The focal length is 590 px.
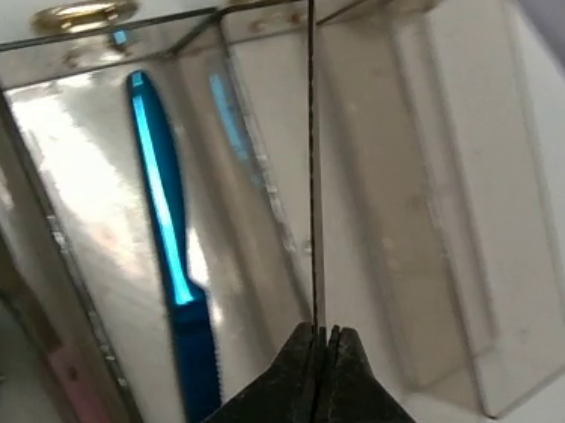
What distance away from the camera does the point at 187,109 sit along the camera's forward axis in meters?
0.287

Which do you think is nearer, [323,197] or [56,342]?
[56,342]

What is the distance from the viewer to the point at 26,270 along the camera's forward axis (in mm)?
251

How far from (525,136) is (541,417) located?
7.99 inches

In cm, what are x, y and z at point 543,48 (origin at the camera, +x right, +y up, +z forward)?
(17.8, 11.2, 39.9)

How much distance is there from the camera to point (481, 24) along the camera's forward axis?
1.206 feet

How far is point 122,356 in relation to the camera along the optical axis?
10.69 inches

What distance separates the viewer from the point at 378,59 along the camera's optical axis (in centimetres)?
33.6

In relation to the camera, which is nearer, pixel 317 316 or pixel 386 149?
pixel 317 316

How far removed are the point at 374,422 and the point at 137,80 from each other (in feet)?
0.732

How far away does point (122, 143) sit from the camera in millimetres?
274

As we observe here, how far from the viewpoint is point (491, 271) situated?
0.375 metres

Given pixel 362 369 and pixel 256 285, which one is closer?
pixel 362 369

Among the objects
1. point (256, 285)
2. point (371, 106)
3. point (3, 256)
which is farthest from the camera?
point (371, 106)

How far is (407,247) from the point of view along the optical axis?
34.4cm

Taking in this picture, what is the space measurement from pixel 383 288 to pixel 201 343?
0.112 m

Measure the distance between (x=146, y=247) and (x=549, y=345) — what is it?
0.294 meters

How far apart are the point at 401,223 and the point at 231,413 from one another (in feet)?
0.877

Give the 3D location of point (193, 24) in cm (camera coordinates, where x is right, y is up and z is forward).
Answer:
(-3.4, 7.2, 24.4)

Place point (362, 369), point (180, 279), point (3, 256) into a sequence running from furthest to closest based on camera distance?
1. point (180, 279)
2. point (3, 256)
3. point (362, 369)

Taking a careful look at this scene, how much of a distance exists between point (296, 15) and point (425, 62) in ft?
0.323

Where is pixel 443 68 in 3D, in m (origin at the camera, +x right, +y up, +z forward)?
(0.096, 0.085, 0.354)

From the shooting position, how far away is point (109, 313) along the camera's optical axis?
270 millimetres
